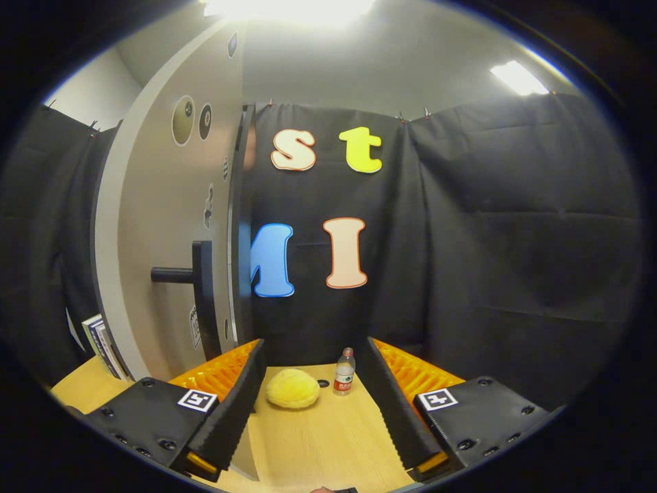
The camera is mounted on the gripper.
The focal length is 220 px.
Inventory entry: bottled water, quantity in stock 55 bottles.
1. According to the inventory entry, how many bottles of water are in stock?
There are 55 bottles in stock.
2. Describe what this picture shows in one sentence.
A wide-angle view from a gripper shows a wooden surface with a fuzzy yellow object and a small bottle on it, beside a grey door and in front of dark curtains with colourful letters.
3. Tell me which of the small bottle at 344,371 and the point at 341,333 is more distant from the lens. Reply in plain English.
Ranking the small bottle at 344,371 and the point at 341,333 by depth, the farther comes out as the point at 341,333.
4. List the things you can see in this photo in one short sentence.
There is a grey door with a black handle, dark curtains with colourful letters, a fuzzy yellow object, a small bottle, some books and a gripper.
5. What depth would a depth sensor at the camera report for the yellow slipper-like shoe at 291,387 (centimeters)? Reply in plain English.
From where the picture was taken, the yellow slipper-like shoe at 291,387 is about 54.3 centimeters away.
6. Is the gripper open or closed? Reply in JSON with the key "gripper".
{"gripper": "open"}
